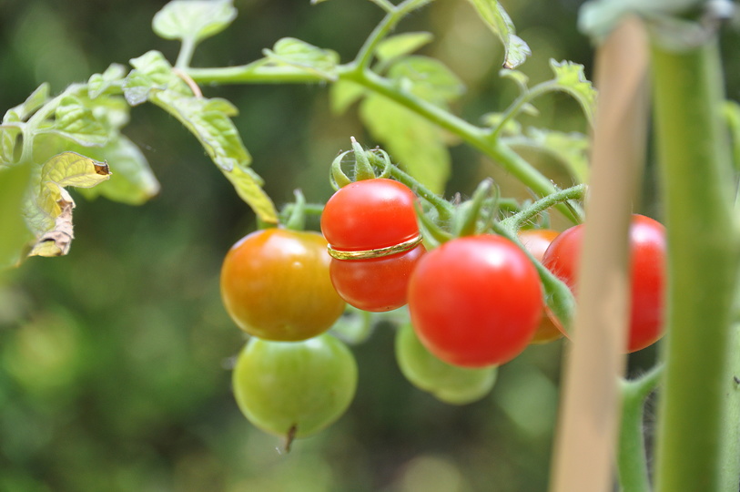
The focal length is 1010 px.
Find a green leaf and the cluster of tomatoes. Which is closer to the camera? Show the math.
Green leaf: pixel (200, 126), depth ~ 27.8 cm
Cluster of tomatoes: pixel (389, 276), depth ~ 23.7 cm
Depths: 23.7 < 27.8
Answer: cluster of tomatoes
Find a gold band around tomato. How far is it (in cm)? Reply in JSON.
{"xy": [374, 251], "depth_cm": 23.6}
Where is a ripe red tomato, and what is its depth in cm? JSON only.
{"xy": [475, 301], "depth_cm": 20.1}
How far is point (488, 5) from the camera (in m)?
0.267
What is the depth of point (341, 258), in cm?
24.2
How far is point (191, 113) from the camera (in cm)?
27.9
